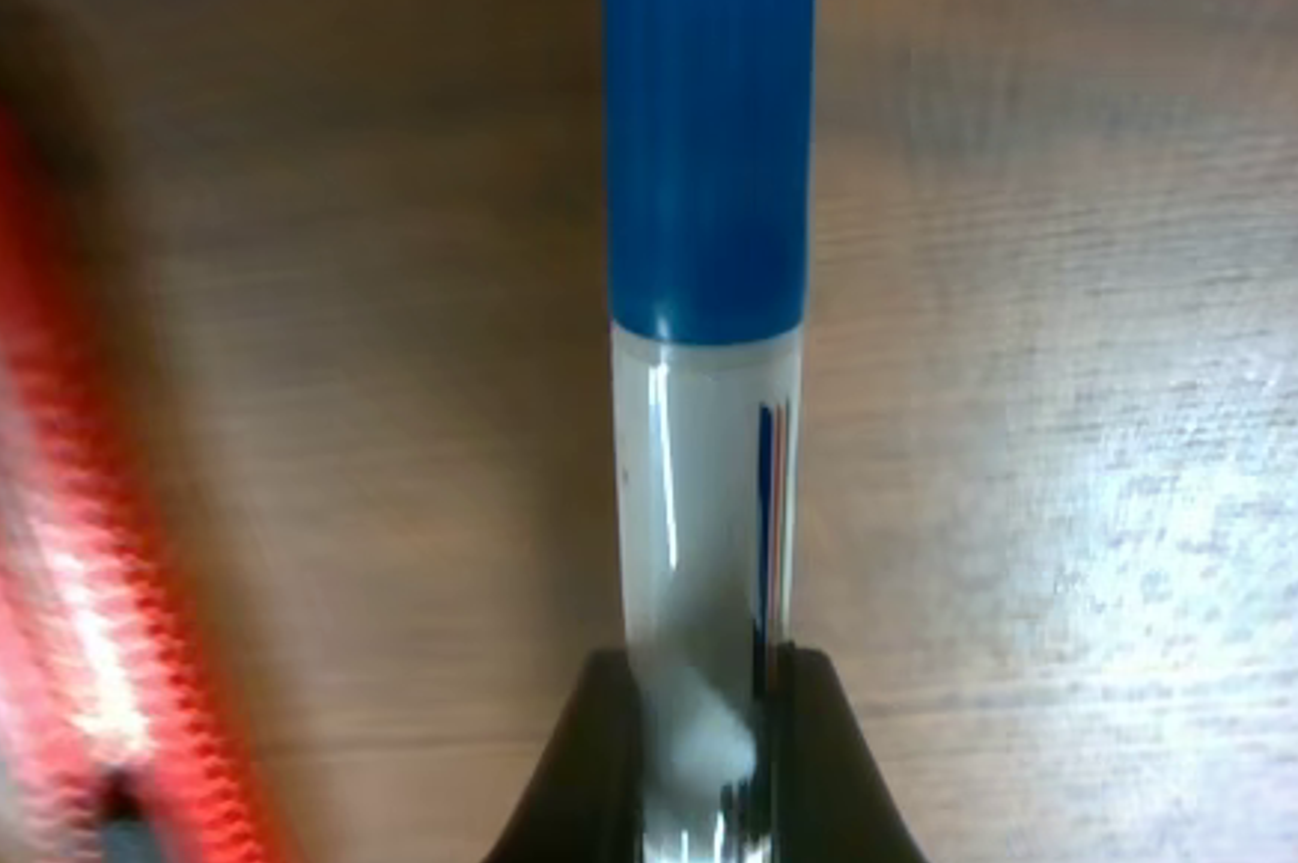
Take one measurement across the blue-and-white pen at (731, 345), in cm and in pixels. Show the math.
Physical span ≈ 1.4 cm
Edges: (614, 345), (799, 345)
Span in the image = 799 - 614 = 185 px
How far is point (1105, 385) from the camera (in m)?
0.11
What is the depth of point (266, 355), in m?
0.11
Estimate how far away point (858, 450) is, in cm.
11.3
